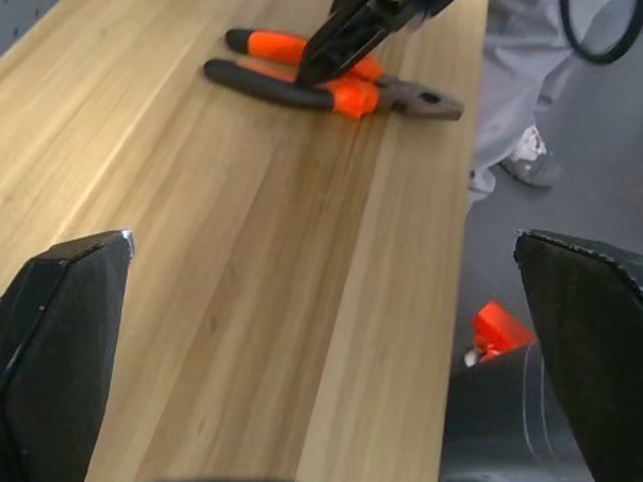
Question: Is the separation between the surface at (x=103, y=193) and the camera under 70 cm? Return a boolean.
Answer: true

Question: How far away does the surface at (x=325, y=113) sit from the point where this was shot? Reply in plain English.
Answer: It's about 34.7 cm away.

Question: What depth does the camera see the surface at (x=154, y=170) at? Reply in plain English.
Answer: Estimated at 29.7 cm.

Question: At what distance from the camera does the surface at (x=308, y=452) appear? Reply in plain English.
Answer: Around 23.3 cm.

